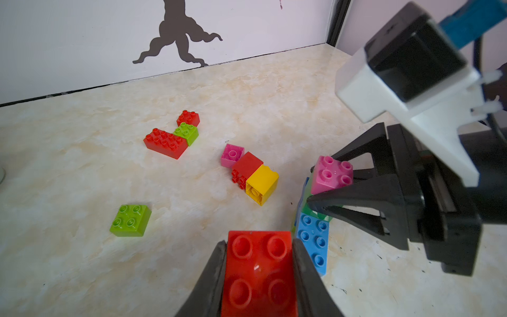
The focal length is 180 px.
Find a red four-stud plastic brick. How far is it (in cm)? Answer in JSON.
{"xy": [249, 163], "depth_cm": 26.9}
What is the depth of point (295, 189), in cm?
28.2
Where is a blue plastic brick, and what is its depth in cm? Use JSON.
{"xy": [312, 228], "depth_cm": 18.5}
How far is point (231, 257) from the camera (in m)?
0.080
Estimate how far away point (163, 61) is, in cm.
49.9
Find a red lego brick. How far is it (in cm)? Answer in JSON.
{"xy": [259, 286], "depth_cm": 7.3}
